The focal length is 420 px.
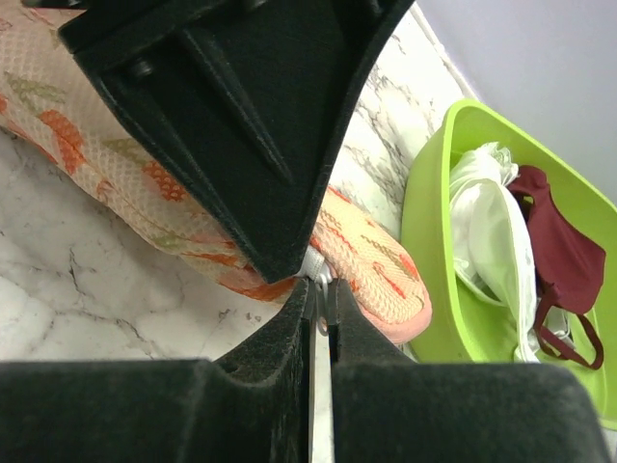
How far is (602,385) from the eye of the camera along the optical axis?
45.4cm

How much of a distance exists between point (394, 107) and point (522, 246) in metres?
0.210

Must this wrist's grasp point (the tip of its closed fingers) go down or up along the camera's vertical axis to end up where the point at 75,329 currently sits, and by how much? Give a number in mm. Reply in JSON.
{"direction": "down", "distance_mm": 33}

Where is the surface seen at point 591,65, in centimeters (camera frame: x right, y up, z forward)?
(34.4, 20.3, 47.8)

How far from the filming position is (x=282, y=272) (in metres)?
0.137

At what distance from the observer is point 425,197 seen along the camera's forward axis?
34.5cm

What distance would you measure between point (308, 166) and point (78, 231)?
0.189m

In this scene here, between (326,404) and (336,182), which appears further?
(336,182)

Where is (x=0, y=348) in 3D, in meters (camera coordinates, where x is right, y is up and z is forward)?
(-0.150, -0.057, 0.215)

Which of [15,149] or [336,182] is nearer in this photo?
[15,149]

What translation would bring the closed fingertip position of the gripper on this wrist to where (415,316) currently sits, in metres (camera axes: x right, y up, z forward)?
(0.039, -0.016, 0.023)

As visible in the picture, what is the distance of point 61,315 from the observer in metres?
0.232

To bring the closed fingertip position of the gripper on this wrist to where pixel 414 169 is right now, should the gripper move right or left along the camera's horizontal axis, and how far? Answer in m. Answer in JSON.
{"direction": "right", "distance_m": 0.097}

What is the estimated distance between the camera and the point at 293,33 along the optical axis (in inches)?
3.84

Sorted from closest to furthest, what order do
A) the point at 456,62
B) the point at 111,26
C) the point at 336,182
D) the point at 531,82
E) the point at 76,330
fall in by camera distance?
the point at 111,26 → the point at 76,330 → the point at 336,182 → the point at 531,82 → the point at 456,62

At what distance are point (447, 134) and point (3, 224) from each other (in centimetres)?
31.2

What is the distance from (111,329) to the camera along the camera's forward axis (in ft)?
0.792

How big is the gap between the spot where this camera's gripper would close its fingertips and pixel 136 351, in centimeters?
14.9

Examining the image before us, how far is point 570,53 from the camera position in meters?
0.487

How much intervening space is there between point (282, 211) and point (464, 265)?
30.7 centimetres

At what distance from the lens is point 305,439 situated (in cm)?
8.3

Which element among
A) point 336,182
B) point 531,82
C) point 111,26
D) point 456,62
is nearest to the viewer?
point 111,26

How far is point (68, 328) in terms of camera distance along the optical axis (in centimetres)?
23.2

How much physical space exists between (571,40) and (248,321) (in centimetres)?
50.5

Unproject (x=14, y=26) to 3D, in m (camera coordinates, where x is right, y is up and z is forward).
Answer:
(-0.119, 0.084, 0.180)

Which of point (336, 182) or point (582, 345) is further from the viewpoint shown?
point (582, 345)

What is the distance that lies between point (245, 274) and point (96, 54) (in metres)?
0.086
